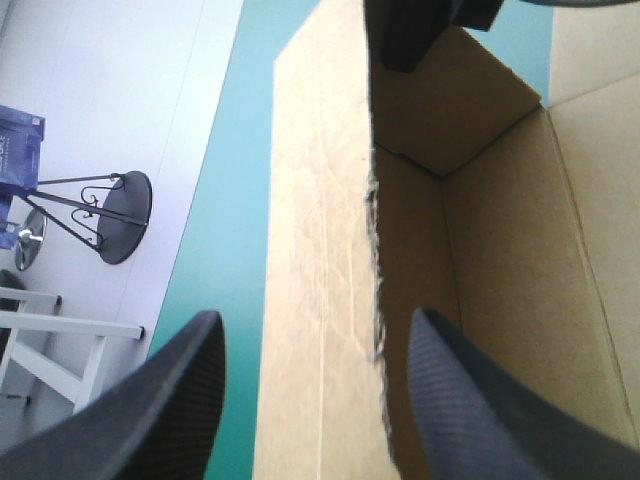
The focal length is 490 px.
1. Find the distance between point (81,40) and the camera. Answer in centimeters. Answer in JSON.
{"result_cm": 363.0}
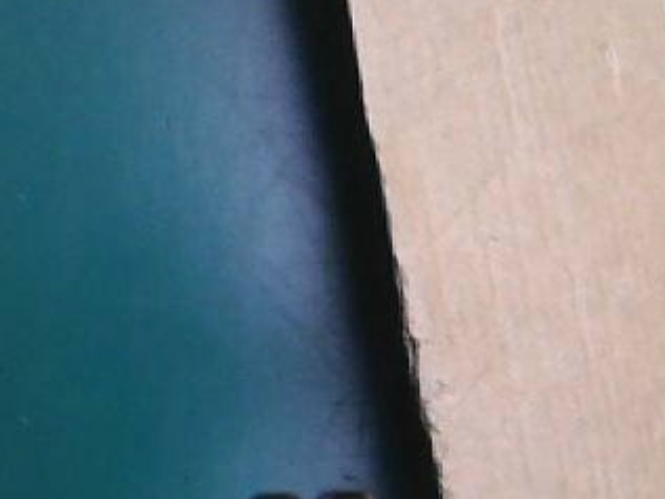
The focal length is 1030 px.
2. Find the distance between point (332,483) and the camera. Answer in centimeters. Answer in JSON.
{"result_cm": 24.7}
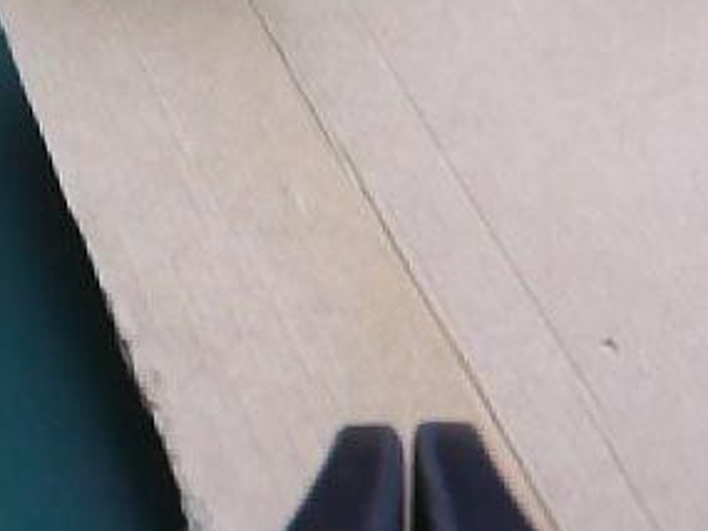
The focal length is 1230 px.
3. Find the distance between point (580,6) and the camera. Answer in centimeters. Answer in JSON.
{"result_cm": 43.4}
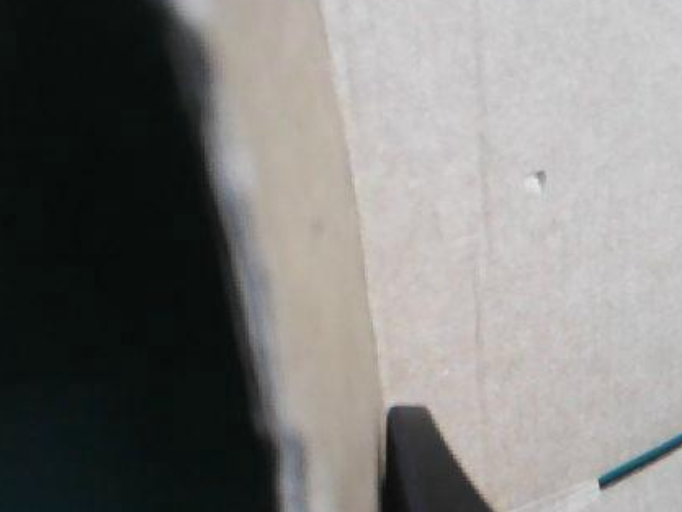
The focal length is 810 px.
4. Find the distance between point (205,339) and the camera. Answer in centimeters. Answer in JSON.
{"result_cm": 14.3}
